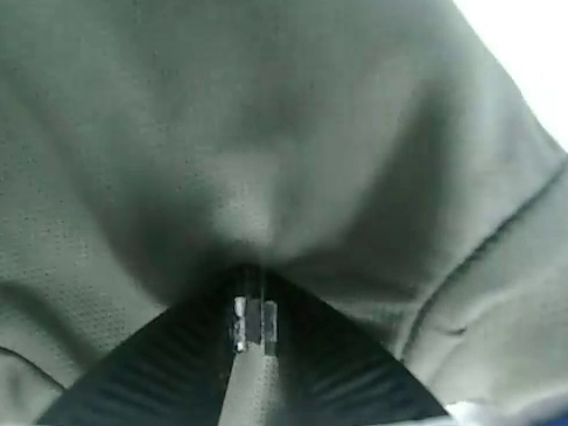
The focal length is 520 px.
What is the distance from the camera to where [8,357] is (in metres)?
0.133

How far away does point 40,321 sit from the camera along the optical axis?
12.8 cm

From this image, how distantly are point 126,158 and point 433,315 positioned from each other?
78 millimetres

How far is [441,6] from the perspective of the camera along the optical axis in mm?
96

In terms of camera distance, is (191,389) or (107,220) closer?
(191,389)

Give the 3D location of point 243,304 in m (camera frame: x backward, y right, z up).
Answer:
(-0.121, -0.009, -0.021)

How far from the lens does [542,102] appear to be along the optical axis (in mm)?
102

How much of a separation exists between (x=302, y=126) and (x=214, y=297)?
43 millimetres

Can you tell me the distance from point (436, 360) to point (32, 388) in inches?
4.04

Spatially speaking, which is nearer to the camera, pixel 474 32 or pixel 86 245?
pixel 474 32

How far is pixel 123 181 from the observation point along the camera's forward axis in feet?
0.374

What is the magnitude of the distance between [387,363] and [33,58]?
0.292 feet

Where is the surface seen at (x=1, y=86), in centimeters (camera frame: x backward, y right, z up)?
(-10.4, -5.5, 2.5)

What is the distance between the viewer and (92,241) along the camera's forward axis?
120mm

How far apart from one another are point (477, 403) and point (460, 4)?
9.3 cm

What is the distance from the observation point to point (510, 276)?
11.7 centimetres

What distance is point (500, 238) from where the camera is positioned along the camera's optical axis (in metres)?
0.115

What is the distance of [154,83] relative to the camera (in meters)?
0.105

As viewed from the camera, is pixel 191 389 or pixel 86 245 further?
pixel 86 245

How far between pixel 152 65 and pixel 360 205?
0.172 ft

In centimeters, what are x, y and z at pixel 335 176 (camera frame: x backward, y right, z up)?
(-11.3, 1.1, 0.8)
